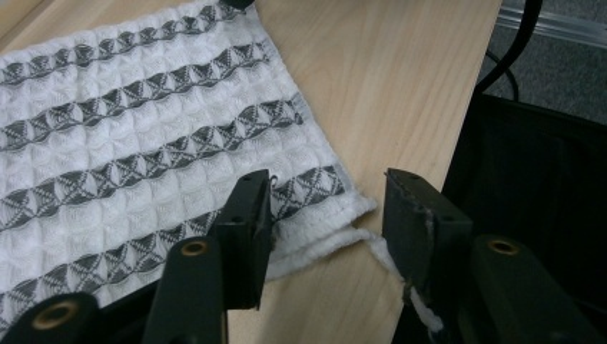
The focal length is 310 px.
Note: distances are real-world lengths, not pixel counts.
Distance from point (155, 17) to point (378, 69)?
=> About 11.6 centimetres
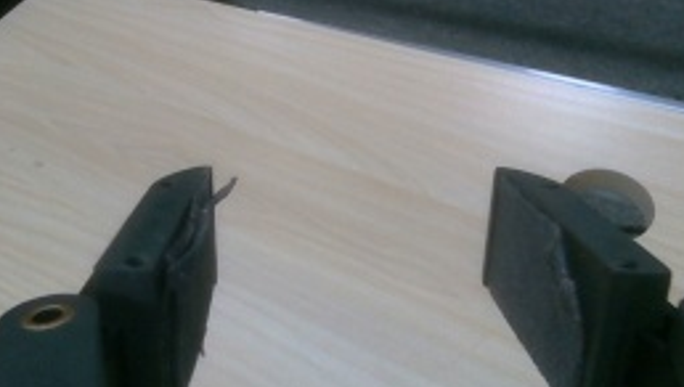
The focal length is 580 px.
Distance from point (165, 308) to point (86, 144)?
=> About 38.6 centimetres
